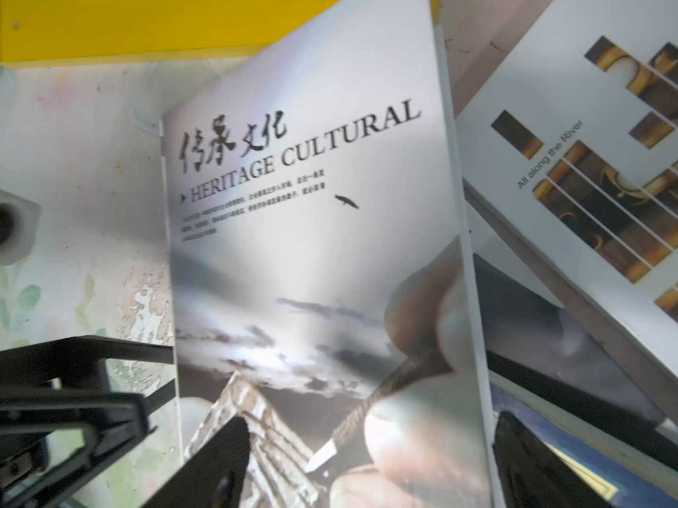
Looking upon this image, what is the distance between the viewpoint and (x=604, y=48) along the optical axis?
0.133 meters

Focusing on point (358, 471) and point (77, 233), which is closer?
point (358, 471)

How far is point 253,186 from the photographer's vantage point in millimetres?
147

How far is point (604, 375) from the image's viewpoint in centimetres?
11.8

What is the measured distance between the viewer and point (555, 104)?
14.2 centimetres

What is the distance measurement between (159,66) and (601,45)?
1.139ft

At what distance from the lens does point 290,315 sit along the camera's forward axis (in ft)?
0.438

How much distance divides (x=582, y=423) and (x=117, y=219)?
417 mm

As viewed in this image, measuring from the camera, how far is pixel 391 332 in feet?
0.355

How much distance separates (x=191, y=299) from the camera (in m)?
0.169

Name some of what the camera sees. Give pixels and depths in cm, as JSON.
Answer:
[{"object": "brown-bar book", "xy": [658, 198], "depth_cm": 12.5}, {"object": "cover", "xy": [314, 246], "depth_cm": 12.7}]

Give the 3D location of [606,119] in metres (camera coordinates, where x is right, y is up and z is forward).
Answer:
(0.134, 0.064, 0.133)

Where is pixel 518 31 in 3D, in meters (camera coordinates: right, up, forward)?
(0.111, 0.128, 0.171)

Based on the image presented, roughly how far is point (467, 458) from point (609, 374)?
86 mm

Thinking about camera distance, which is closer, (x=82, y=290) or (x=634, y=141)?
(x=634, y=141)

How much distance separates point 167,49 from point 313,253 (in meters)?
0.266

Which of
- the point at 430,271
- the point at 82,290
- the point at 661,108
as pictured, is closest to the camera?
the point at 430,271

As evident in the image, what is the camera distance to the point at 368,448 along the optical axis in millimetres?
112
